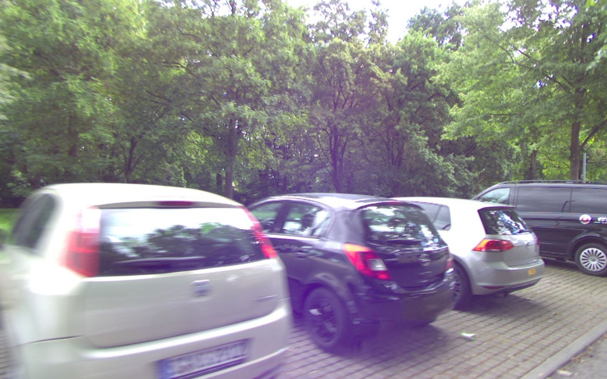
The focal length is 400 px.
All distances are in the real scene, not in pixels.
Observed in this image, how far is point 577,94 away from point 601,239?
462 cm

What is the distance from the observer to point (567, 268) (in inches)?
337

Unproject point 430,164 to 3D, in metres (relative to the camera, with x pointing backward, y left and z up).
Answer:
(-23.58, -7.45, 1.41)

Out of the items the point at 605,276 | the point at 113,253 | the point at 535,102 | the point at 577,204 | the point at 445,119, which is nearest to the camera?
the point at 113,253

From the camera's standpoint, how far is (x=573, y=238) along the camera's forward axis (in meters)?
8.63

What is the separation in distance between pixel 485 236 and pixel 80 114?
16.4 metres

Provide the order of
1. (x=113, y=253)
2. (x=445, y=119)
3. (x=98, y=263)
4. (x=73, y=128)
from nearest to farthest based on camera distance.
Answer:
(x=113, y=253)
(x=98, y=263)
(x=73, y=128)
(x=445, y=119)

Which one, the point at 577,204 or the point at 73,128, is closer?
the point at 577,204

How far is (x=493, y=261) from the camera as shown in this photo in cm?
512

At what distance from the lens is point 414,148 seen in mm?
21270

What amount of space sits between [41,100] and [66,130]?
155 centimetres

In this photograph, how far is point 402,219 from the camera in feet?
14.5

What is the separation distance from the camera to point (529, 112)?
11.1 meters

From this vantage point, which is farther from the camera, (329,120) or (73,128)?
(329,120)

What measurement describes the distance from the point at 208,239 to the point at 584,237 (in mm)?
8690

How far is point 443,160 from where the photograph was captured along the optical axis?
23478 millimetres

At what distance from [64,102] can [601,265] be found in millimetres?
18382

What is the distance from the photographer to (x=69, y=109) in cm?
1737

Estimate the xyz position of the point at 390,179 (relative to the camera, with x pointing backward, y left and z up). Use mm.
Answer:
(-22076, -4794, 527)

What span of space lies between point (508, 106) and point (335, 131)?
13.3 metres

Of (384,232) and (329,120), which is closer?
(384,232)

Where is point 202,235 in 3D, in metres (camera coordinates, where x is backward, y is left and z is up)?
(-2.85, 0.72, -0.32)

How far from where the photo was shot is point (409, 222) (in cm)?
463
